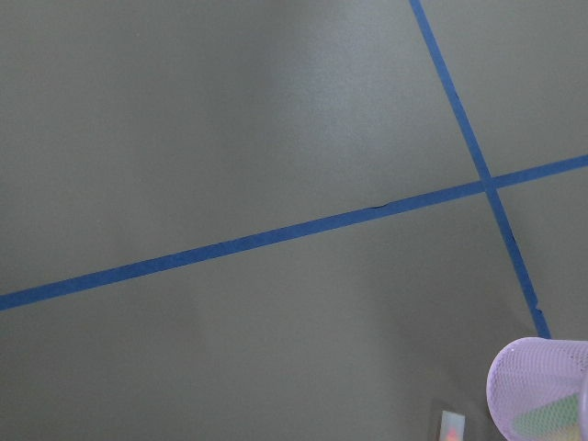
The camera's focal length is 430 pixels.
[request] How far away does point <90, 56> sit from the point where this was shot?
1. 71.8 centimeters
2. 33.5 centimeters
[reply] 2.
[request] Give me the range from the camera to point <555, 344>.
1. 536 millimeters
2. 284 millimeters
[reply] 2.
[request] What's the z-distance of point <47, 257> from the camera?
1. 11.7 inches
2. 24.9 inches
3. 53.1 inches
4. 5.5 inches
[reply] 1.
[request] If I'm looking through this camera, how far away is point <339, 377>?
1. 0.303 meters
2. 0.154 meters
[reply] 1.
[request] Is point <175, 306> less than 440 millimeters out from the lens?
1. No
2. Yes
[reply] 2.
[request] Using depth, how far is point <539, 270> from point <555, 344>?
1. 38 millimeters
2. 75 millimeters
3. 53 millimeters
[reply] 2.
